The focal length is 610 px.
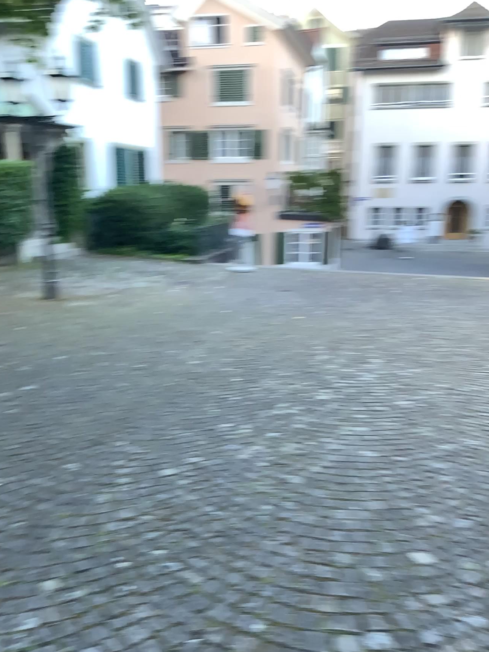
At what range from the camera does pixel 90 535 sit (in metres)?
2.62

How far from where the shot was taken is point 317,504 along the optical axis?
298 cm

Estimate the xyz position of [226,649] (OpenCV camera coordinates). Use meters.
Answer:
(-0.06, 1.03, 1.92)

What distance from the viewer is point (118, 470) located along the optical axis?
132 inches

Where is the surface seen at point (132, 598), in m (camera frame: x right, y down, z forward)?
(-0.40, 0.98, 2.18)

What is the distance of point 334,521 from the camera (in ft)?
9.22

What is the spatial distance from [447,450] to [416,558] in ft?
4.65

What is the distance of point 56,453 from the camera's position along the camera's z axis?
3569 millimetres

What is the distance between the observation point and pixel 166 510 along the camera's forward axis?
288 cm

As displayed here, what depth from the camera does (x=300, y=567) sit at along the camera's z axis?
2408 mm

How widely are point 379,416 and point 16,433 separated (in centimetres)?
252

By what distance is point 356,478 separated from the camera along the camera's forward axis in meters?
3.31

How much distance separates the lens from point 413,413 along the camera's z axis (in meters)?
4.55

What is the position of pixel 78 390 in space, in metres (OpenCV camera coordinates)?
(-1.33, 0.52, 4.86)

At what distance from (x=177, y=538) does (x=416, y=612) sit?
1008mm

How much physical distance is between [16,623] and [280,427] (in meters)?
2.36

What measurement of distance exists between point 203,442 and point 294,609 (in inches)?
70.0
